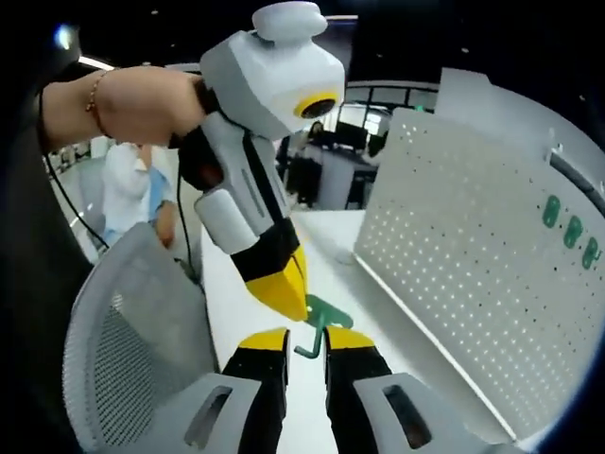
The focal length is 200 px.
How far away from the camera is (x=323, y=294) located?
0.376 meters

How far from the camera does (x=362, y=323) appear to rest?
32.8cm

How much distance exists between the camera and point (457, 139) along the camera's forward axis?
230mm

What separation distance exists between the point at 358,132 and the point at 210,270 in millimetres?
3005

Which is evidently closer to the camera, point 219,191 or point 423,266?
point 219,191

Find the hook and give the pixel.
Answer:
(319, 326)

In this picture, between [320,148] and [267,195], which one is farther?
[320,148]

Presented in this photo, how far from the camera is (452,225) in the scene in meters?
0.267

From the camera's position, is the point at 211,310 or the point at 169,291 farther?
the point at 211,310

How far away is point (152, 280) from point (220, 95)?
22.5cm

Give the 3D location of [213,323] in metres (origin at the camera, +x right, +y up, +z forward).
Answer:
(-0.147, -0.142, 0.270)

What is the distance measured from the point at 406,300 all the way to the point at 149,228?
47.2cm

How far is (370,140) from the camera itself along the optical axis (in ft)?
9.148

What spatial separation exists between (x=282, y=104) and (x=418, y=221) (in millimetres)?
332

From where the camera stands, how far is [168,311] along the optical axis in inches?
7.64

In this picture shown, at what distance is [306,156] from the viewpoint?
285.3cm

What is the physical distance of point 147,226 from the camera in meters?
0.214

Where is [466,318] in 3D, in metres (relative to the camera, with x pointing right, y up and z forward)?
(0.274, -0.144, 0.238)
